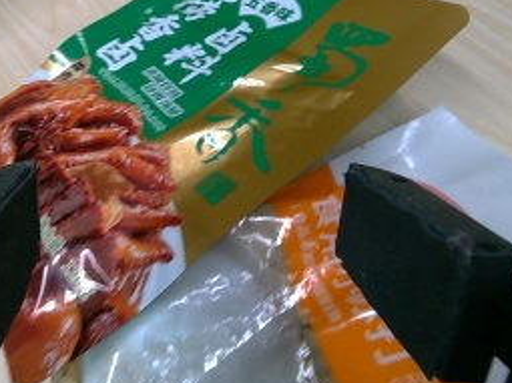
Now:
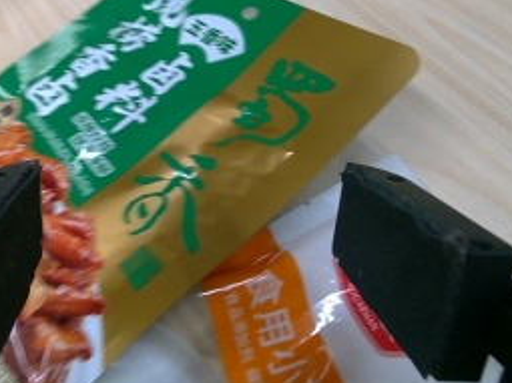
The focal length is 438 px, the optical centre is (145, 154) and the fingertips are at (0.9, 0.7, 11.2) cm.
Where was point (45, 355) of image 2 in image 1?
[124, 263]
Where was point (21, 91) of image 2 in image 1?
[90, 51]
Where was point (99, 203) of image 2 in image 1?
[172, 137]
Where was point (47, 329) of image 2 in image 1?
[124, 242]
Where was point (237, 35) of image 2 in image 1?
[295, 6]
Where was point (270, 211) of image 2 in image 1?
[335, 139]
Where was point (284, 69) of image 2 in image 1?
[340, 29]
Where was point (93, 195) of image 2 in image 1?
[166, 131]
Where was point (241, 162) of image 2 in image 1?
[305, 102]
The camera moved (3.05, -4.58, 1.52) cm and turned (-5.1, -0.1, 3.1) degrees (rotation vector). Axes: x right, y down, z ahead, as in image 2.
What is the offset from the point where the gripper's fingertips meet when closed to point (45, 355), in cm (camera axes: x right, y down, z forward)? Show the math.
Match in image 1: (124, 263)
Lens distortion: small
Without the rotation = (124, 263) rotated by (5.1, 0.1, -3.1) degrees = (130, 223)
Parallax in y = 223 - 355 = -132 px
Pixels from centre = 223 - 154 = 69 px
Depth = (focal length * move down - pixels from centre * move ahead) / parallax = (438 * (-4.58) - 69 * 1.52) / (-132) = (-2006.04 - 104.88) / (-132) = -2110.92 / (-132) = 16.0 cm
Right of the camera = (x - centre x) * depth / focal length = (45 - 145) * 16.0 / 438 = -3.7 cm
Down from the camera = (y - centre y) * depth / focal length = (355 - 154) * 16.0 / 438 = 7.3 cm
From the fingertips = (right, down, depth) - fingertips = (-3.7, 7.3, 16.0) - (0.9, 0.7, 11.2) = (-4.6, 6.6, 4.8) cm
Would the fingertips close on that exact spot? no
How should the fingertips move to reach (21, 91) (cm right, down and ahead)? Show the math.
Match in image 1: (90, 51)
Lens distortion: small
Without the rotation = (90, 51) rotated by (5.1, 0.1, -3.1) degrees = (83, 12)
Parallax in y = 12 - 91 = -79 px
Pixels from centre = 12 - 154 = -142 px
Depth = (focal length * move down - pixels from centre * move ahead) / parallax = (438 * (-4.58) - (-142) * 1.52) / (-79) = (-2006.04 - (-215.84)) / (-79) = -1790.2 / (-79) = 22.7 cm
Right of the camera = (x - centre x) * depth / focal length = (21 - 145) * 22.7 / 438 = -6.4 cm
Down from the camera = (y - centre y) * depth / focal length = (91 - 154) * 22.7 / 438 = -3.3 cm
From the fingertips = (right, down, depth) - fingertips = (-6.4, -3.3, 22.7) - (0.9, 0.7, 11.2) = (-7.3, -4.0, 11.5) cm
Would the fingertips close on that exact spot? no
